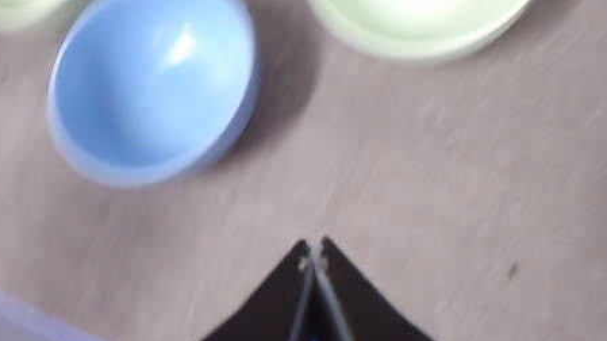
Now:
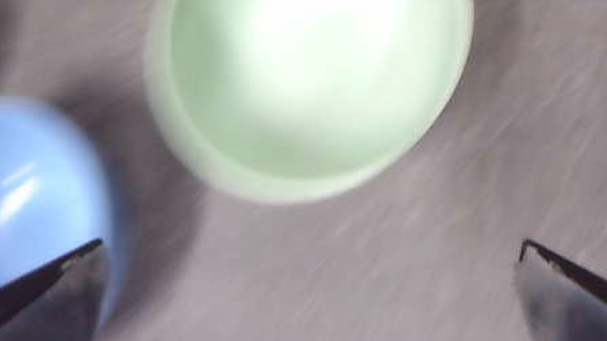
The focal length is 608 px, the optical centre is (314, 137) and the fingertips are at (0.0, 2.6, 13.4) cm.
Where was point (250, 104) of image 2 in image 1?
[371, 2]
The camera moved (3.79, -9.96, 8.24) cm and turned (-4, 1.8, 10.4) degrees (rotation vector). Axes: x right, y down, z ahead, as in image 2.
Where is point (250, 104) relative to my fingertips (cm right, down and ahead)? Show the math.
Same point in image 1: (371, 2)
Lens distortion: small
With the camera's turn undone = (371, 2) rotated by (4, -1.8, -10.4) degrees = (323, -49)
Disparity in y = -49 - 104 = -153 px
Pixels from centre = -49 - 137 = -186 px
Depth = (focal length * move down - pixels from centre * move ahead) / disparity = (608 * (-9.96) - (-186) * 8.24) / (-153) = (-6055.68 - (-1532.64)) / (-153) = -4523.04 / (-153) = 29.6 cm
Right of the camera = (x - centre x) * depth / focal length = (250 - 314) * 29.6 / 608 = -3.1 cm
Down from the camera = (y - centre y) * depth / focal length = (104 - 137) * 29.6 / 608 = -1.6 cm
From the fingertips = (right, down, depth) - fingertips = (-3.1, -1.6, 29.6) - (0.0, 2.6, 13.4) = (-3.1, -4.2, 16.2) cm
Is that point where the fingertips would close? no
